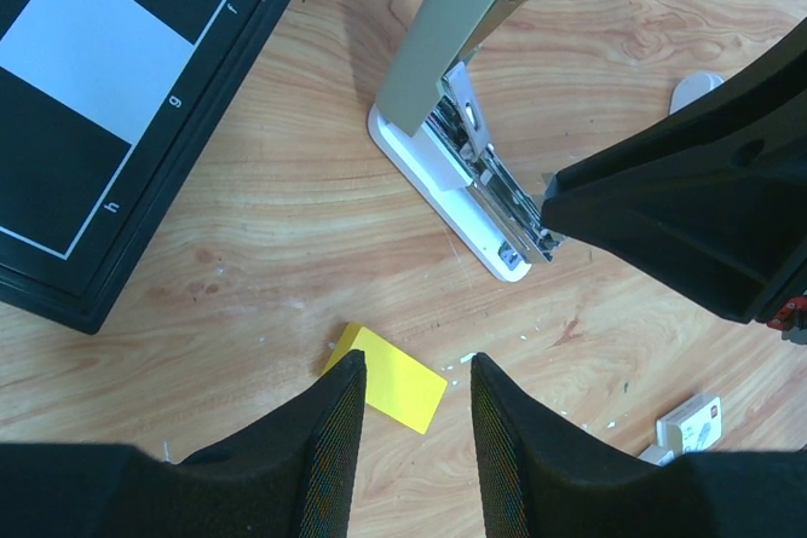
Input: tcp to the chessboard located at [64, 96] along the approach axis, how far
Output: About 4.3cm
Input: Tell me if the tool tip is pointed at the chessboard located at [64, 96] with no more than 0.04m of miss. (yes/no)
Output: No
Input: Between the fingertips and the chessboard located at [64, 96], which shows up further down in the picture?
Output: The fingertips
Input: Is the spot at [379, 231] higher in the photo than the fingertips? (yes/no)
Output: Yes
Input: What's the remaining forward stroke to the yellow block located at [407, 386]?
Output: About 2.6cm
